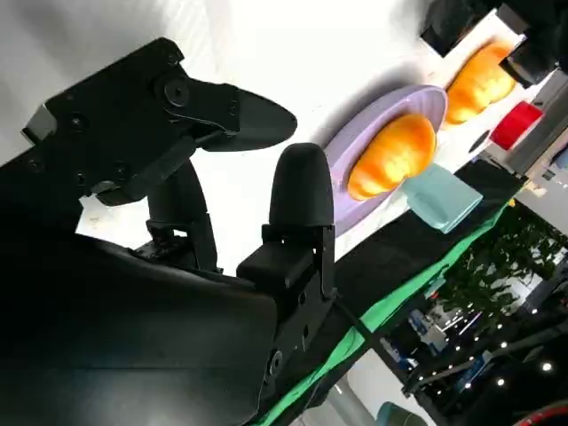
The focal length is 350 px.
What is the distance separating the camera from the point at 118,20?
125 mm

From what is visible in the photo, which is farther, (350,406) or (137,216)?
(350,406)

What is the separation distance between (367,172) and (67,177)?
0.30 metres

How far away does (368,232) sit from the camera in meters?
0.62

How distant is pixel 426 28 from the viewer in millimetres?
257

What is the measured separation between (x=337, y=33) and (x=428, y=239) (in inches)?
36.32

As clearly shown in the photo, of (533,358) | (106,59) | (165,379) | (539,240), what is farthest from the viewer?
(533,358)

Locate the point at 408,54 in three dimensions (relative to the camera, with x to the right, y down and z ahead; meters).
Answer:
(0.100, -0.130, 0.277)

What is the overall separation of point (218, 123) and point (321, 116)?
184 mm

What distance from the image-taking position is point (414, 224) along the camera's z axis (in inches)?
41.40

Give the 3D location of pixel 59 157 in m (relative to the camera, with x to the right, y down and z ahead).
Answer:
(-0.041, -0.011, 0.063)

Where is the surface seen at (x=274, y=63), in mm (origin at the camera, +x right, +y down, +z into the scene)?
(-5, -84, 190)

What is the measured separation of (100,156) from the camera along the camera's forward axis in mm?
68

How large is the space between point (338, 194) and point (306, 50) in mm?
196

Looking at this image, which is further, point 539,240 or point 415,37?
point 539,240

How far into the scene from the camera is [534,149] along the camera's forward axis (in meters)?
1.77

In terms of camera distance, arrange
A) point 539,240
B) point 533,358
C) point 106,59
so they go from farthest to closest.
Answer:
point 533,358 > point 539,240 > point 106,59

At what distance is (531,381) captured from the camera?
4693 millimetres

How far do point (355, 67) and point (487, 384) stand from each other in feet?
20.20

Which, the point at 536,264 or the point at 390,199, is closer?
the point at 390,199

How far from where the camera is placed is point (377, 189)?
1.136 ft

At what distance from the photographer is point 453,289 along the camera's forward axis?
4376 mm
